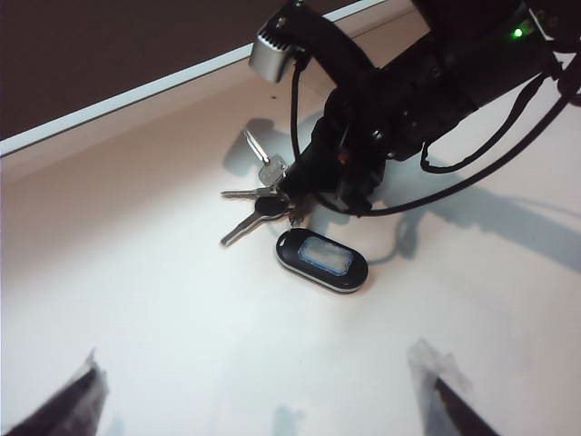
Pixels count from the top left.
Is the gripper to the left of the black oval fob seen at (313, 256) in the image? Return JSON.
=> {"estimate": true}
From the fingertips, how far forward (along the gripper axis) is the black oval fob seen at (313, 256), in centimeters? Return JSON.
=> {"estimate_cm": 17.9}
